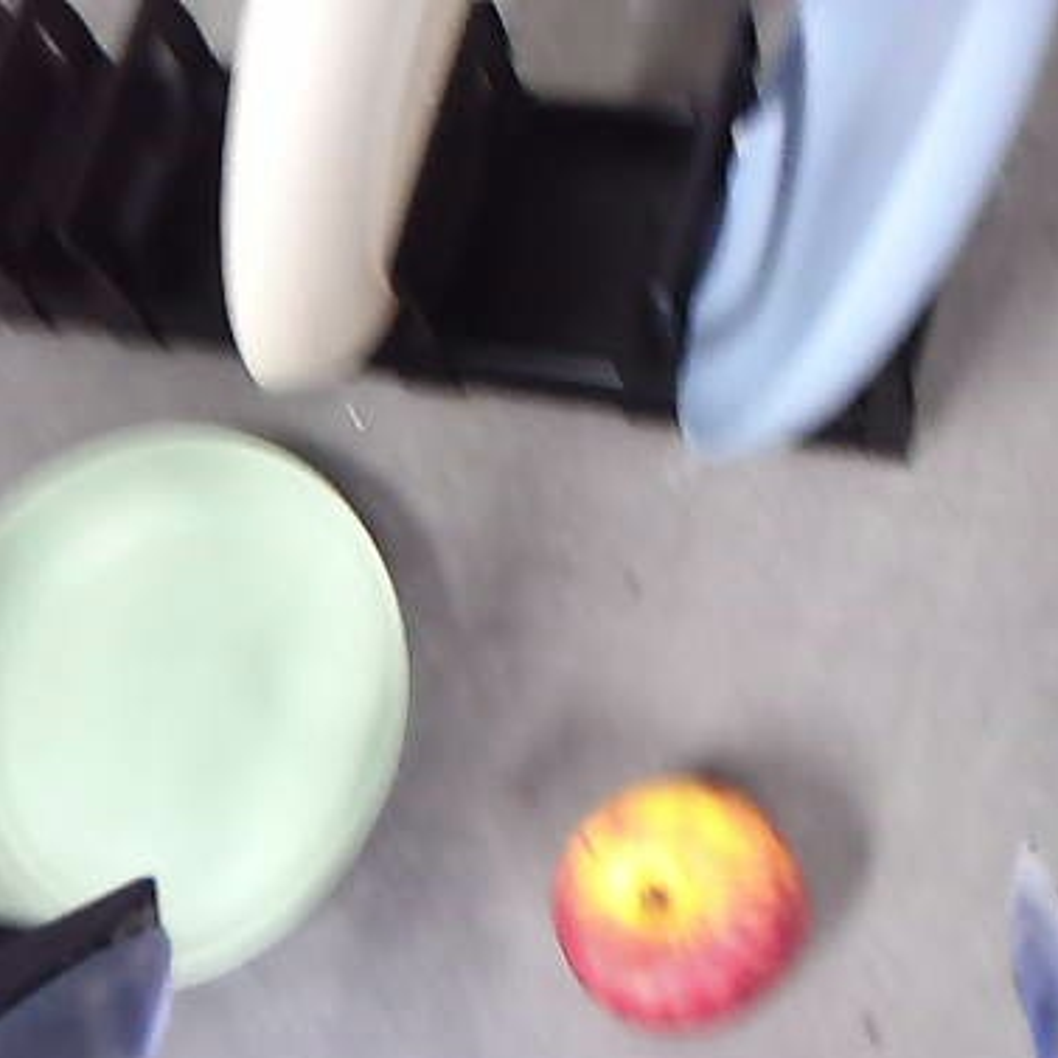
Could you tell me the width of the apple at pixel (683, 905) in cm? -> Around 6.8 cm.
Distance of the rack at pixel (526, 253) from the lens in cm? -> Around 46.2 cm.
camera to the plate at pixel (152, 688) distance pls
Answer in cm. -> Around 47.0 cm.
